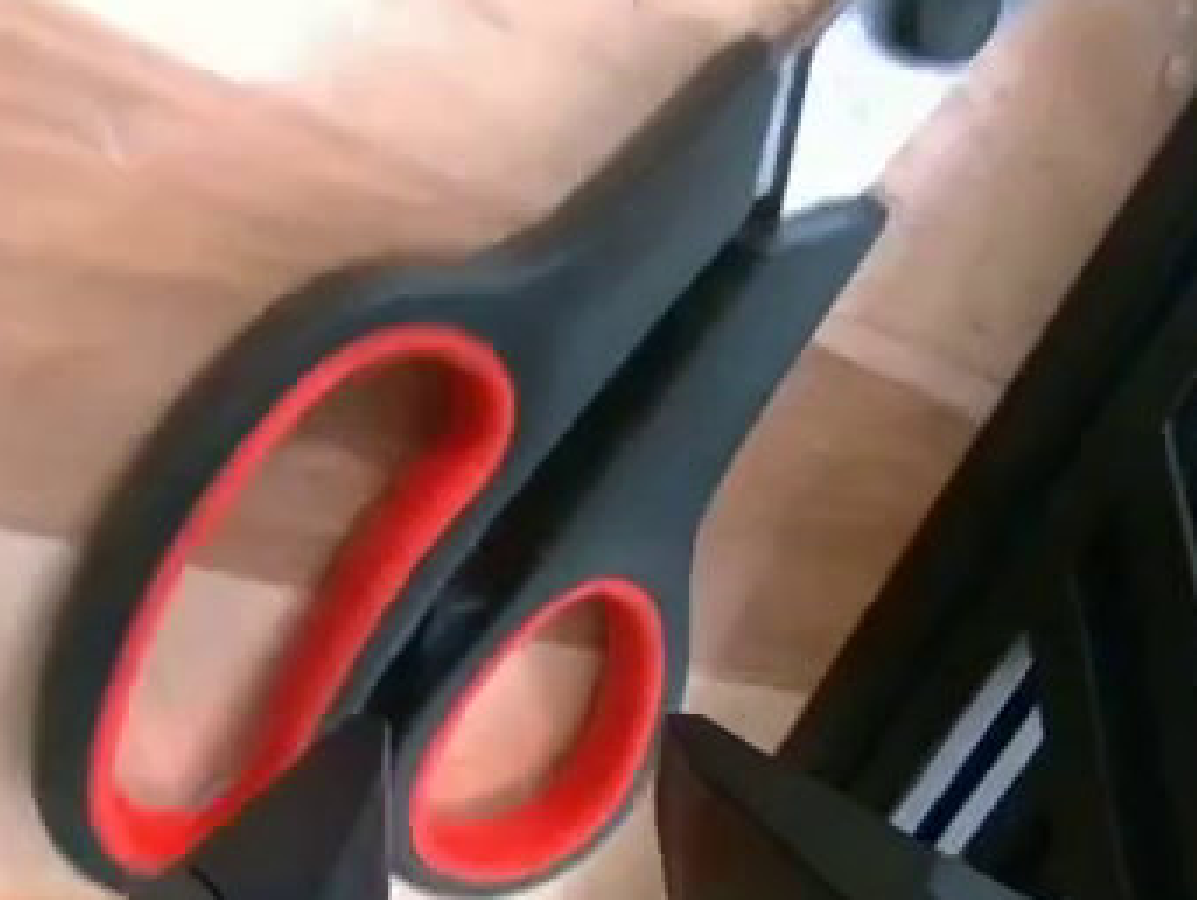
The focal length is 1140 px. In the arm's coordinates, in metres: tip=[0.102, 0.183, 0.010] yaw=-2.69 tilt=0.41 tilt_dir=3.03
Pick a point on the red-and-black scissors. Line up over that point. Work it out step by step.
Red-and-black scissors: at (379, 597)
Where the gripper would land: (471, 648)
Offset right in the picture ≈ -0.009 m
Offset up in the picture ≈ 0.008 m
Picture right, in the arm's axes = (cos(yaw), sin(yaw)) = (cos(-2.69), sin(-2.69)) = (-0.900, -0.436)
Picture up, in the arm's axes = (-sin(yaw), cos(yaw)) = (0.436, -0.900)
Move = offset right * picture right + offset up * picture up = -0.009 * (-0.900, -0.436) + 0.008 * (0.436, -0.900) = (0.012, -0.003) m
New position = tip + move = (0.102, 0.183) + (0.012, -0.003) = (0.114, 0.180) m
Length of the move = sqrt(0.012^2 + (-0.003)^2) = 0.012 m
Lined up to begin with (within 0.02 m)? 0.012 < 0.02, so yes
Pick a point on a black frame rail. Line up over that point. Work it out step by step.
Black frame rail: at (1111, 457)
Where the gripper would land: (471, 648)
Offset right in the picture ≈ 0.084 m
Offset up in the picture ≈ 0.010 m
Picture right, in the arm's axes = (cos(yaw), sin(yaw)) = (cos(-2.69), sin(-2.69)) = (-0.900, -0.436)
Picture up, in the arm's axes = (-sin(yaw), cos(yaw)) = (0.436, -0.900)
Move = offset right * picture right + offset up * picture up = 0.084 * (-0.900, -0.436) + 0.010 * (0.436, -0.900) = (-0.071, -0.046) m
New position = tip + move = (0.102, 0.183) + (-0.071, -0.046) = (0.031, 0.137) m
Length of the move = sqrt((-0.071)^2 + (-0.046)^2) = 0.085 m
Lined up to begin with (within 0.02 m)? 0.085 >= 0.02, so no
